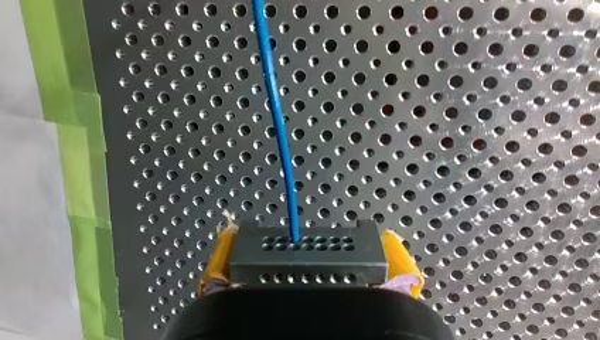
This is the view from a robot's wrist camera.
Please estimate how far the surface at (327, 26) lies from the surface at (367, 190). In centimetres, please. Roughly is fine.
11 cm
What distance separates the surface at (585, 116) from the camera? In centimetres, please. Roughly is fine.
26 cm
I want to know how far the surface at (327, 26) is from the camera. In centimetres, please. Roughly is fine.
27 cm
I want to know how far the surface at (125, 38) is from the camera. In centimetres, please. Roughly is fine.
30 cm
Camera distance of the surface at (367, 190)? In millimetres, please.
306 mm
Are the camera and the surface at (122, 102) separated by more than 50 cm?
no
